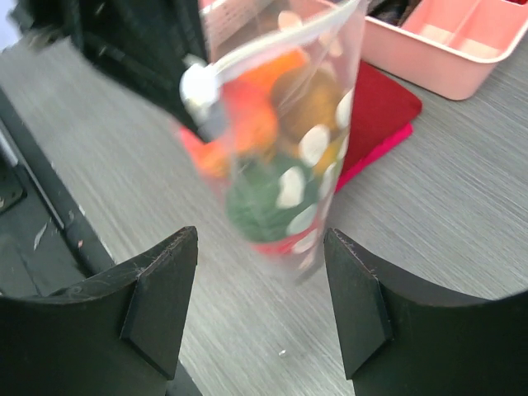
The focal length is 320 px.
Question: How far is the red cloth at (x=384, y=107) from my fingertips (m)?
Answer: 0.327 m

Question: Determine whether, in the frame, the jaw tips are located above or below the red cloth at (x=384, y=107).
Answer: below

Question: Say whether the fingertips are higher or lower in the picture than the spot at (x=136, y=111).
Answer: lower

